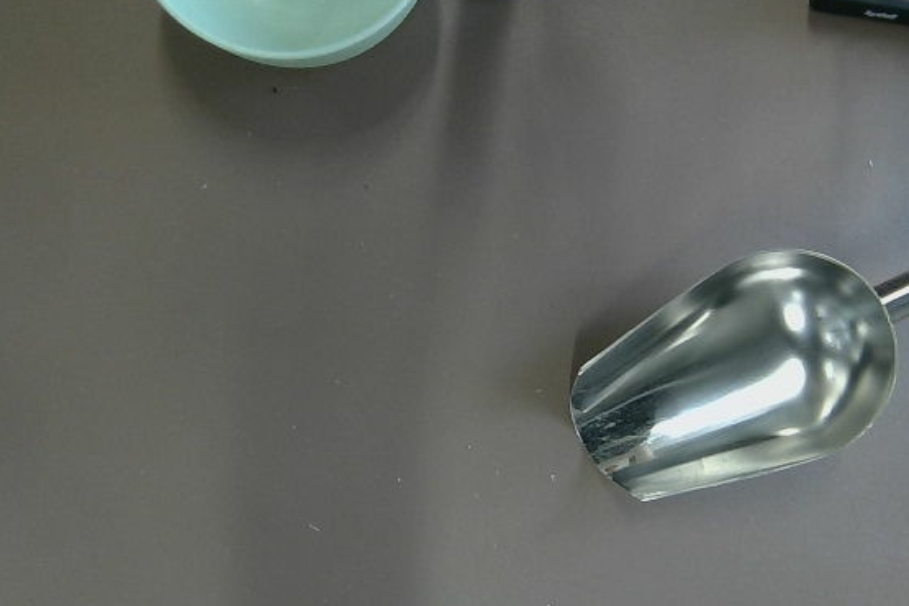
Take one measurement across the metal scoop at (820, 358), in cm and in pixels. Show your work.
True span ≈ 9.0 cm
Opposite edges: (789, 250), (844, 442)
Span in pixels = sqrt((844 - 789)^2 + (442 - 250)^2) = 200 px
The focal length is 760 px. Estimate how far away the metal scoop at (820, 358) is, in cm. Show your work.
Distance from the camera = focal length * true span / span in pixels = 760 * 9.0 / 200 = 34.2 cm
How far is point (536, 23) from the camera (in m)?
0.378
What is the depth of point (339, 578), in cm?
36.8
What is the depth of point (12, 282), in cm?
36.6
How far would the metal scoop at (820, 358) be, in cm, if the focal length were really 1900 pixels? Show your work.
Distance from the camera = focal length * true span / span in pixels = 1900 * 9.0 / 200 = 85.5 cm
